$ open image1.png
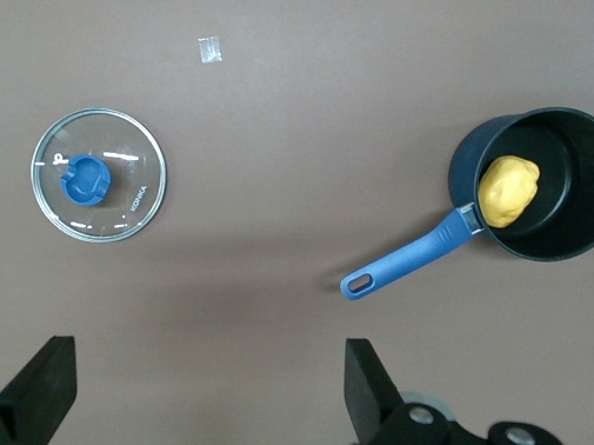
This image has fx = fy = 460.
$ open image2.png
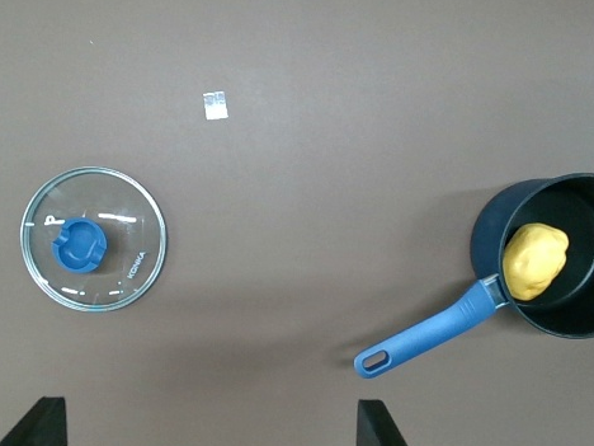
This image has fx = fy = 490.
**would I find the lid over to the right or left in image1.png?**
Left

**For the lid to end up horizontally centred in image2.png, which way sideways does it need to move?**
Right

